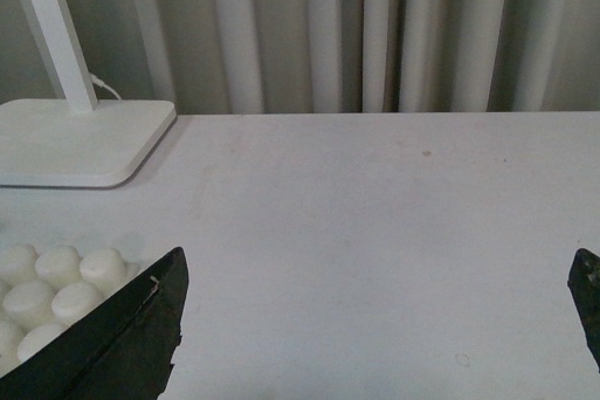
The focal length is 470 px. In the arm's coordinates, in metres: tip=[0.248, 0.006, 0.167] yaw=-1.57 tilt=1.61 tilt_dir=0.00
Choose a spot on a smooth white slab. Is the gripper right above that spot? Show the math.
Smooth white slab: at (379, 257)
Spot straight below the gripper: below the image
Gap right in the image ≈ 0.022 m
Gap up in the image ≈ 0.189 m
Image right, in the arm's axes = (cos(yaw), sin(yaw)) = (cos(-1.57), sin(-1.57)) = (0.001, -1.000)
Image up, in the arm's axes = (-sin(yaw), cos(yaw)) = (1.000, 0.001)
Move = gap right × image right + gap up × image up = 0.022 × (0.001, -1.000) + 0.189 × (1.000, 0.001) = (0.189, -0.022) m
Goal = tip + move = (0.248, 0.006) + (0.189, -0.022) = (0.437, -0.016) m
Distance to move = √(0.189² + (-0.022)²) = 0.190 m
Lined up (within 0.02 m)? 0.190 ≥ 0.02, so no
